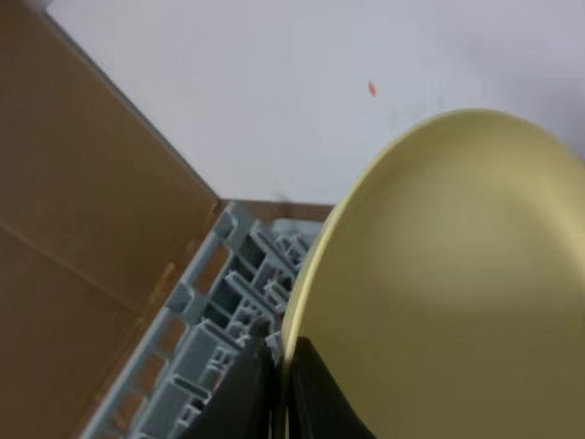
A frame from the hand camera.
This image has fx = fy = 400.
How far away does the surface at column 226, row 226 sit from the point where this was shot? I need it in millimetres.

about 450 mm

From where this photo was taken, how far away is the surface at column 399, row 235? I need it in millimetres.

about 133 mm

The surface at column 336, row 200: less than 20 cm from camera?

no

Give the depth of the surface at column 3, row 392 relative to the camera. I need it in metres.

about 0.435 m

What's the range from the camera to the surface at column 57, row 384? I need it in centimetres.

about 48.1 cm

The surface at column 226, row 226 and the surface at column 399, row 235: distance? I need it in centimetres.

about 33.6 cm

